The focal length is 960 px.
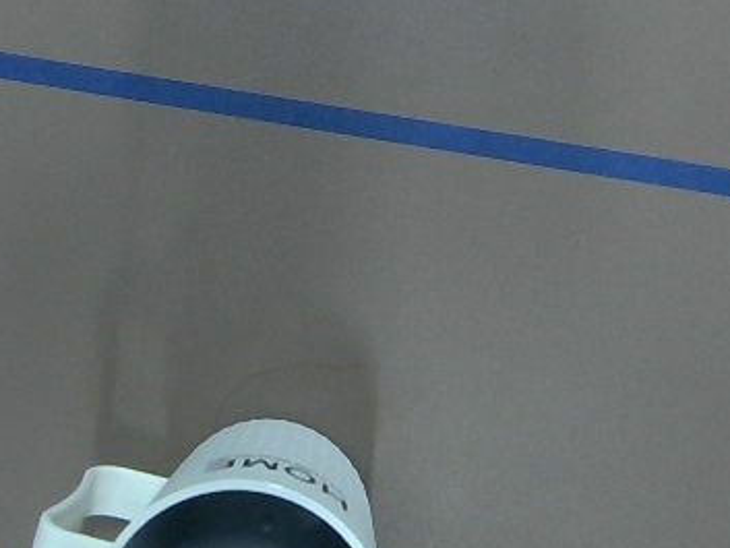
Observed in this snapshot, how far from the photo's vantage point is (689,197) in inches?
14.21

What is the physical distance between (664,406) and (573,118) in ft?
0.36

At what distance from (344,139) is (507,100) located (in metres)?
0.06

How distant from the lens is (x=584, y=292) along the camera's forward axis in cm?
36.3

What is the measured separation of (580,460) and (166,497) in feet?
0.54

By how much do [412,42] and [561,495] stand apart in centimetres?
17.8

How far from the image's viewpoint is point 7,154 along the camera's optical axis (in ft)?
1.17

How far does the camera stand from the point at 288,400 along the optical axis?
0.36 metres

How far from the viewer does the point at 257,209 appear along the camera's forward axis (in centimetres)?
36.0

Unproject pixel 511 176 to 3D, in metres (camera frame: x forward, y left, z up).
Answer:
(0.360, -0.055, 0.036)

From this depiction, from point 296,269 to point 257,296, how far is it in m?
0.02

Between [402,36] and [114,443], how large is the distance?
0.621 feet

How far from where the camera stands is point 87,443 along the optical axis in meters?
0.36

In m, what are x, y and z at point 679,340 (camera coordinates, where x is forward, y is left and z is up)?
(0.364, -0.115, -0.024)

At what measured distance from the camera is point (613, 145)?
1.180ft

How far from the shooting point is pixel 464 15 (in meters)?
0.36

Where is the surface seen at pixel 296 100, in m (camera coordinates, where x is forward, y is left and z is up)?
(0.358, 0.026, 0.066)

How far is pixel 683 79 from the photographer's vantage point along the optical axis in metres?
0.36
